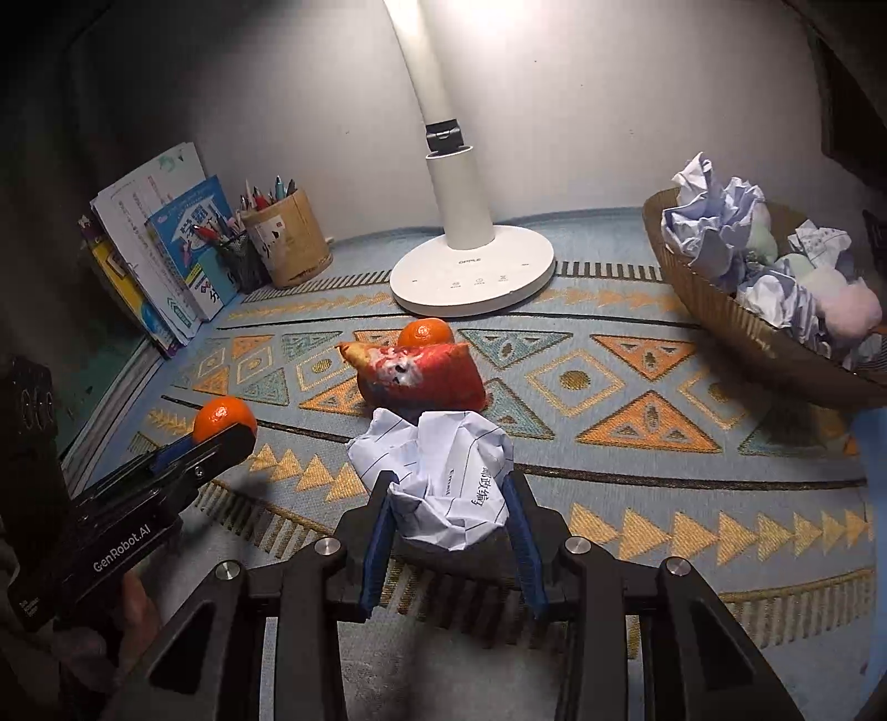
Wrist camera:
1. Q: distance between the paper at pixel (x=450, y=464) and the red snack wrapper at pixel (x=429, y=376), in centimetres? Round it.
Roughly 7 cm.
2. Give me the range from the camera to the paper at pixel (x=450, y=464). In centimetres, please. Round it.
Roughly 11 cm from the viewpoint.
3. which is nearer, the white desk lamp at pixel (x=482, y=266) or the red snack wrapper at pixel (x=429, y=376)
It looks like the red snack wrapper is nearer.
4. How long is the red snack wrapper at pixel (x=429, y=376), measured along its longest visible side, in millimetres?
Probably 73 mm.
